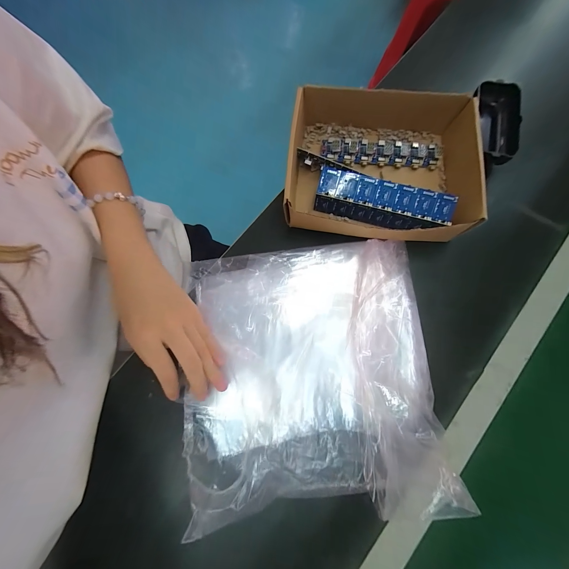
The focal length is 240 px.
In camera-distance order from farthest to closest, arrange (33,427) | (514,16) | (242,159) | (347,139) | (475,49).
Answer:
(242,159) → (475,49) → (514,16) → (347,139) → (33,427)

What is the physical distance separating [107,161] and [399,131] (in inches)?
14.55

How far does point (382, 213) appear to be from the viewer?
27.0cm

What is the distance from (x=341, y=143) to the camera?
12.11 inches

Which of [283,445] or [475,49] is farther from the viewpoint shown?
[475,49]

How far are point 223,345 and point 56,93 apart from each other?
0.960 feet

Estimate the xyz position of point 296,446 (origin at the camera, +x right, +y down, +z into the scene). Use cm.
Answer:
(1.2, 16.3, 24.3)

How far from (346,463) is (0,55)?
0.446m

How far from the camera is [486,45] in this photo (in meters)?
0.581

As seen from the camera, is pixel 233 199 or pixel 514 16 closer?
pixel 514 16

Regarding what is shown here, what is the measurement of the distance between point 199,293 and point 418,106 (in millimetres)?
340

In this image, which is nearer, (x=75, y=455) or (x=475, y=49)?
(x=75, y=455)

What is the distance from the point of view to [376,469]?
218 millimetres

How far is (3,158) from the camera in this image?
17.0cm

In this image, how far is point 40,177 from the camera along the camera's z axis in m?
0.192

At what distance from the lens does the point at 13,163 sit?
0.177 m

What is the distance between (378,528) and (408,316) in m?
0.202

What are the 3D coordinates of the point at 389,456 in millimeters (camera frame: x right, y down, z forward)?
(94, 155, 218)

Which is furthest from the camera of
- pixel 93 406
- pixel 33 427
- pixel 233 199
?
pixel 233 199

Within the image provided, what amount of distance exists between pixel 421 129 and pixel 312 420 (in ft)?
1.250

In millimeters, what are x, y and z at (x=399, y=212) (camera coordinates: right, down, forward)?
(126, -78, 265)

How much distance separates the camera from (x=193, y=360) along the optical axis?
230mm

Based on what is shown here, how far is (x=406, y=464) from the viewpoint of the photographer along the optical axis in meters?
0.212
